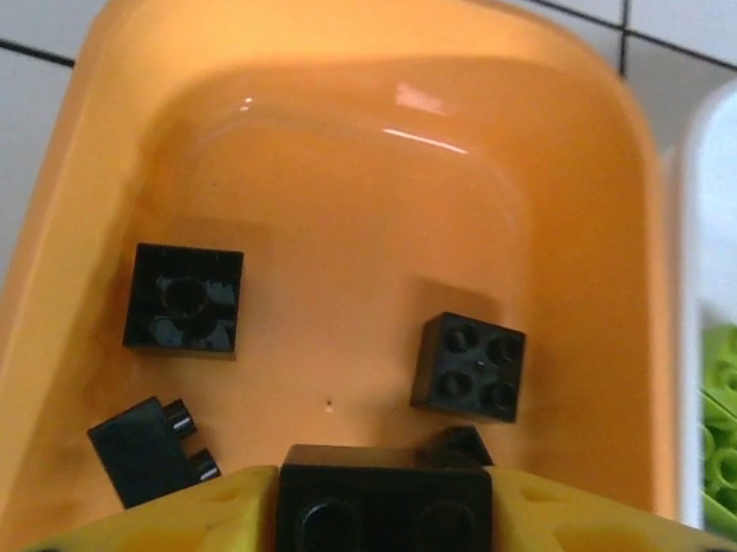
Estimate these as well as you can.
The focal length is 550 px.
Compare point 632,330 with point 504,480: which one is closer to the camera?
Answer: point 504,480
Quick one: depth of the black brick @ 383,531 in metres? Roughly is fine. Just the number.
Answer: 0.08
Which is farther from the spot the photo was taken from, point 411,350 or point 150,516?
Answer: point 411,350
